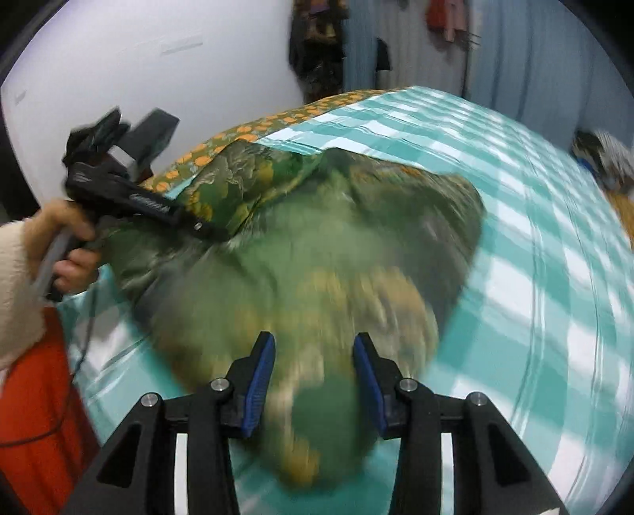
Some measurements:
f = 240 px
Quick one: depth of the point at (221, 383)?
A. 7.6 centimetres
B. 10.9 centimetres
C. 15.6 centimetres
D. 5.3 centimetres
A.
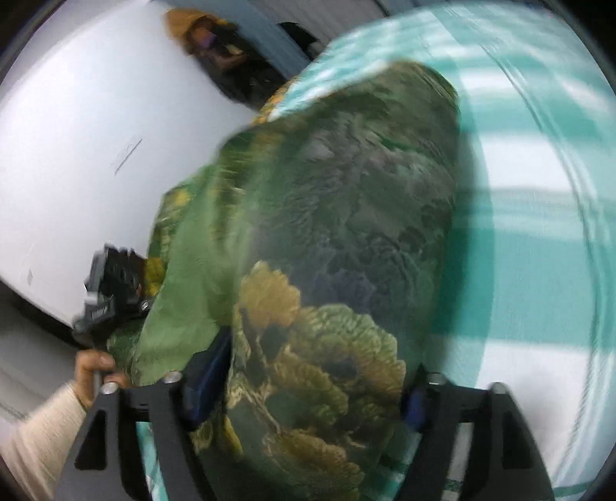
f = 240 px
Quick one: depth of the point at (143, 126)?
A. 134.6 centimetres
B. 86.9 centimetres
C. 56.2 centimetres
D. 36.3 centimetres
A.
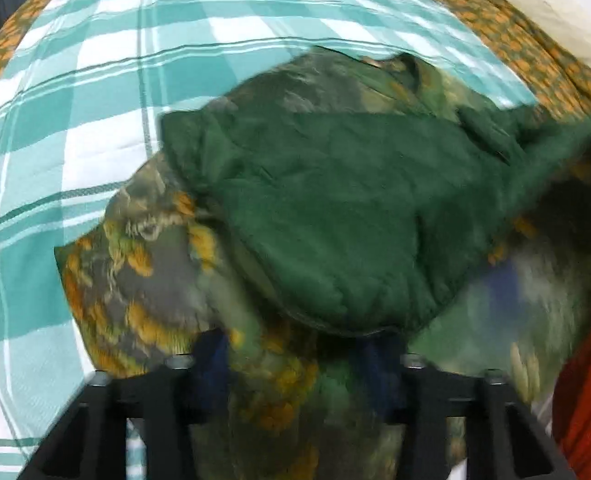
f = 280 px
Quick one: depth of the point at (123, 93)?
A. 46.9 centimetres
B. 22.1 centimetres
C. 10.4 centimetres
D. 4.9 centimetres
B.
